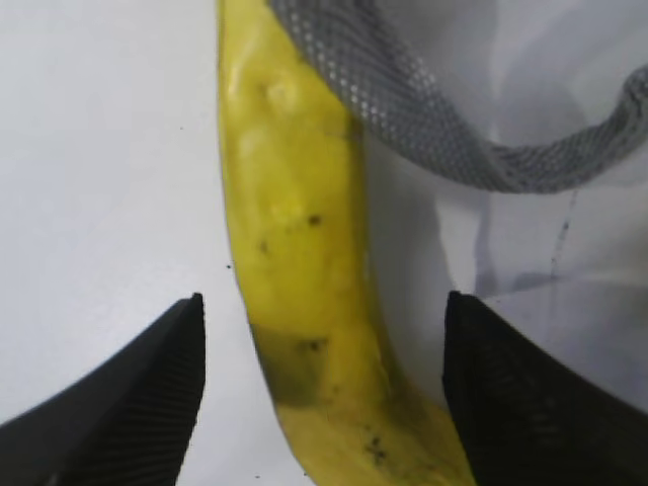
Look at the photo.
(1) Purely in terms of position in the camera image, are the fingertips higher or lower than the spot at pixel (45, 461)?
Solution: higher
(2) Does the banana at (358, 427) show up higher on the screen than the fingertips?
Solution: no
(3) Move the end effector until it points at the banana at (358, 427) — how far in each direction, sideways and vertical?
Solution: right 0.3 in; down 0.6 in
